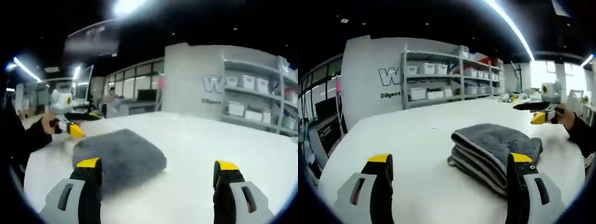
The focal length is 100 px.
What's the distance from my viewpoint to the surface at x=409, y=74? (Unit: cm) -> The distance between the camera and the surface at x=409, y=74 comes out to 229.8 cm.
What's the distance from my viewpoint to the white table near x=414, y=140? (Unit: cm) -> The distance between the camera and the white table near x=414, y=140 comes out to 32.9 cm.
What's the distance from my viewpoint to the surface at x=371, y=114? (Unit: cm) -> The distance between the camera and the surface at x=371, y=114 comes out to 222.6 cm.
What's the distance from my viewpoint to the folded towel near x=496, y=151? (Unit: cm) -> The distance between the camera and the folded towel near x=496, y=151 comes out to 14.1 cm.
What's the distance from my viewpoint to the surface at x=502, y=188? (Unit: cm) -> The distance between the camera and the surface at x=502, y=188 comes out to 9.7 cm.
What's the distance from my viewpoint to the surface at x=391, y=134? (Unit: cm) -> The distance between the camera and the surface at x=391, y=134 comes out to 36.4 cm.
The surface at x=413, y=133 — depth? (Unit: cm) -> Measured from the camera, the surface at x=413, y=133 is 38.3 cm away.
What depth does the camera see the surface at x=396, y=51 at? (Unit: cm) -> From where the picture was taken, the surface at x=396, y=51 is about 233.7 cm away.
